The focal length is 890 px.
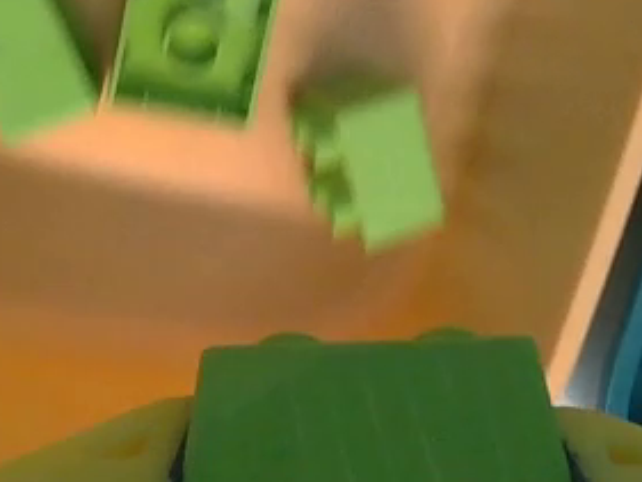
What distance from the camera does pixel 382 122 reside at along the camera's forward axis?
18.7 cm

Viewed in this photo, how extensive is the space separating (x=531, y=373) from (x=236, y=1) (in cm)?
13.3

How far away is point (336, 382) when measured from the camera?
0.08m

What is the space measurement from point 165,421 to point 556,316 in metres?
0.12

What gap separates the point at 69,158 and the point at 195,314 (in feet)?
0.16

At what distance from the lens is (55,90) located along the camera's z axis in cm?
16.9

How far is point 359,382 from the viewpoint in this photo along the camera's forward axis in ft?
0.27

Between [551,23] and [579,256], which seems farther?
[551,23]

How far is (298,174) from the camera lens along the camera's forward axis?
0.22 metres

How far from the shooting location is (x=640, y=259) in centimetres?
17.9

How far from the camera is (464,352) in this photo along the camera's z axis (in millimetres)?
84

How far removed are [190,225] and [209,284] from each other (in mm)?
16

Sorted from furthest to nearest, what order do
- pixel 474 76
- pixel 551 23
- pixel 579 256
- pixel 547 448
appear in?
1. pixel 474 76
2. pixel 551 23
3. pixel 579 256
4. pixel 547 448

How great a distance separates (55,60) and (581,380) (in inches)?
5.16

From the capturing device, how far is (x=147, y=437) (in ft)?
0.27

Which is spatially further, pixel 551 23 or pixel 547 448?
pixel 551 23

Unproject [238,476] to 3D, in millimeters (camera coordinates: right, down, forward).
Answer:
(-6, 19, 75)

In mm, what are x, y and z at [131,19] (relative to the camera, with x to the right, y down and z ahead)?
(-40, -47, 187)

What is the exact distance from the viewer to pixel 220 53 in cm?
19.3

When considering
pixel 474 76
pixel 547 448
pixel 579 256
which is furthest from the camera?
pixel 474 76

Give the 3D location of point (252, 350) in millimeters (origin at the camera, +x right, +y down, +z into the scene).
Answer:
(-6, 10, 85)

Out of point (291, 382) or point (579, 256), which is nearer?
point (291, 382)
